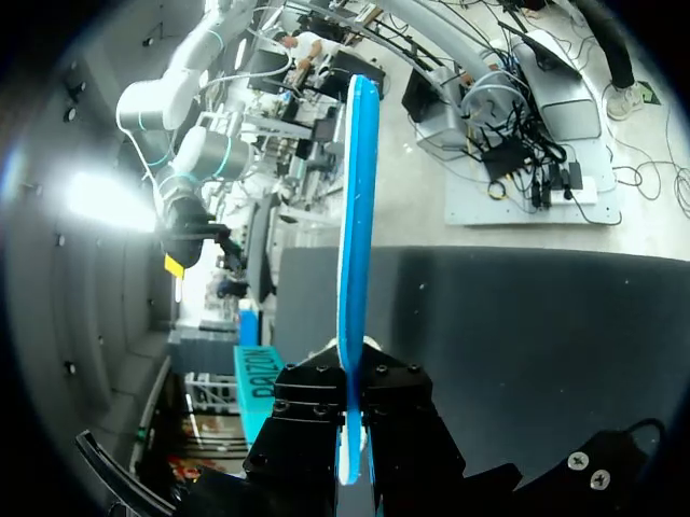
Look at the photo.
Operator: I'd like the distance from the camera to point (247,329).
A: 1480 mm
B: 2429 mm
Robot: A
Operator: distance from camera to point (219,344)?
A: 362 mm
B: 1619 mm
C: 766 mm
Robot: B
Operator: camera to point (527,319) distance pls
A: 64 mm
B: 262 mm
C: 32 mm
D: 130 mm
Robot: D
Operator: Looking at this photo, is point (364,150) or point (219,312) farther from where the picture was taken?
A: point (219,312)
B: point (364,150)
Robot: A
